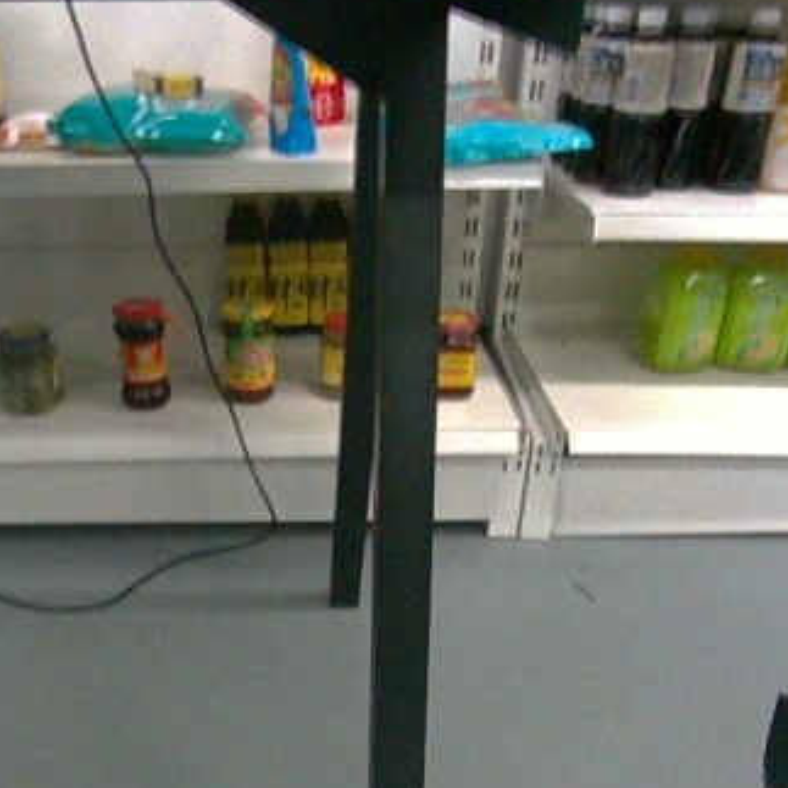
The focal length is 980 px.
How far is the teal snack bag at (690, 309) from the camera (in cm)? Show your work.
Actual size ≈ 10.6 cm
Opposite edges: (644, 301), (721, 315)
Apparent size = √((721 − 644)² + (315 − 301)²) = 78 px
Distance from the camera = focal length × actual size ÷ apparent size = 980 × 10.6 ÷ 78 = 133.2 cm
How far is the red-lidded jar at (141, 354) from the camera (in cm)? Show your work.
Actual size ≈ 14.4 cm
Opposite edges: (139, 298), (143, 408)
Apparent size = √((143 − 139)² + (408 − 298)²) = 110 px
Distance from the camera = focal length × actual size ÷ apparent size = 980 × 14.4 ÷ 110 = 128.3 cm
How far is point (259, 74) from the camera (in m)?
1.399
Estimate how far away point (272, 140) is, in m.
1.188
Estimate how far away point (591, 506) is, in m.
1.329
